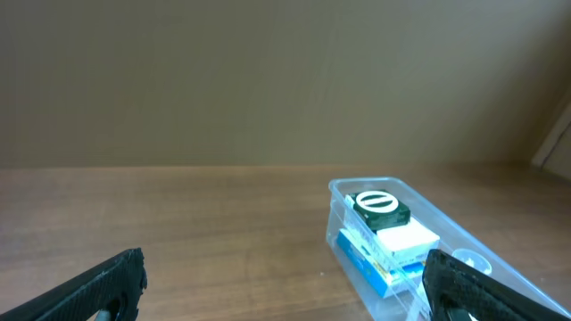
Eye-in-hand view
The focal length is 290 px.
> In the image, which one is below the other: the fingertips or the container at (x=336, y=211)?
the fingertips
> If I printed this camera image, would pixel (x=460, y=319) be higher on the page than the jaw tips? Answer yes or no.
no
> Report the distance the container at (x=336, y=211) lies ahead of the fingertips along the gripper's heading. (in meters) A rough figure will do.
about 0.27 m
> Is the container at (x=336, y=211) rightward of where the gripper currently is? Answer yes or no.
yes
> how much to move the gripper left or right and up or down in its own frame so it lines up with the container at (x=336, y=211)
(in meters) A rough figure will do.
right: 0.07 m and down: 0.18 m
